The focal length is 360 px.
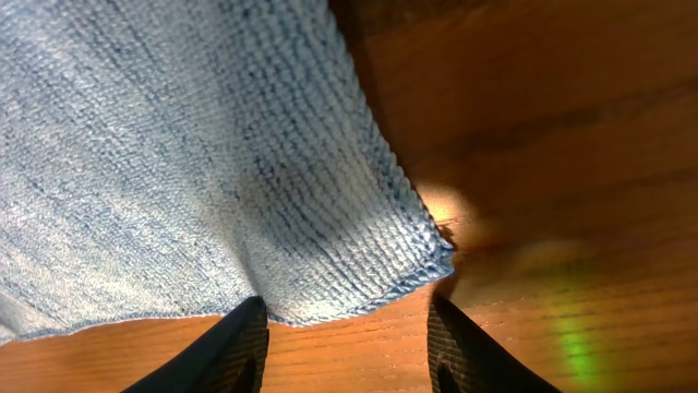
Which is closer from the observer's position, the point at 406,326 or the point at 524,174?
the point at 524,174

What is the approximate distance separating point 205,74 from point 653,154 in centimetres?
7.6

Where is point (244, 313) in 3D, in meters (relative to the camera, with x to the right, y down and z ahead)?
(-0.023, 0.027, 0.079)

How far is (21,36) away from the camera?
65 mm

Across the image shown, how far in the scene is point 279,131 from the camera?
0.215ft

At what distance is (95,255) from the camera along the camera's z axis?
108 millimetres

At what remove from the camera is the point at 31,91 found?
72 millimetres

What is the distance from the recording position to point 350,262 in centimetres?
8.3

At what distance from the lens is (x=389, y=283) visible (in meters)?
0.08

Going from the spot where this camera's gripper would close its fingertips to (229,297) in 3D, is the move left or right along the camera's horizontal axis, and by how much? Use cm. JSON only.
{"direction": "left", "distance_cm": 3.4}

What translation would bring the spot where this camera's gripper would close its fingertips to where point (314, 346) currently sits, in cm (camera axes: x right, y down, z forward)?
(-1.1, 1.8, 2.7)

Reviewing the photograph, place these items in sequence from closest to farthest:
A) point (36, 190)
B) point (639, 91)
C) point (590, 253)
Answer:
point (639, 91) < point (590, 253) < point (36, 190)

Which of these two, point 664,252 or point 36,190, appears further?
point 36,190

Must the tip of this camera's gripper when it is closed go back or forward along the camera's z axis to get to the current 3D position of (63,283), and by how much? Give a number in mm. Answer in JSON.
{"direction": "forward", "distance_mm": 29}

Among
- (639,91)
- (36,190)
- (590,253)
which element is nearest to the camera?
(639,91)

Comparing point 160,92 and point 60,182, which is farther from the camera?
point 60,182

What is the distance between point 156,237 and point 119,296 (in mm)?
45

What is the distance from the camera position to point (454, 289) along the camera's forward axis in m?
0.09

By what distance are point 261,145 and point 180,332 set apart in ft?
0.35

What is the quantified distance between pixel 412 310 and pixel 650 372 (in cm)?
6.4

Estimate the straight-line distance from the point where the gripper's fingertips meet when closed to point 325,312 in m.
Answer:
0.006

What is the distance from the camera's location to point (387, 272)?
82 millimetres

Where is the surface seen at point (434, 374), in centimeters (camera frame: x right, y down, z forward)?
(2.2, 4.5, 8.8)

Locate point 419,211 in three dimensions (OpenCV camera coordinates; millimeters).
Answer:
(15, 3, 72)

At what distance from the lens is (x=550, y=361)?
0.10 metres

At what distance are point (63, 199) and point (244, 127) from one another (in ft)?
0.21
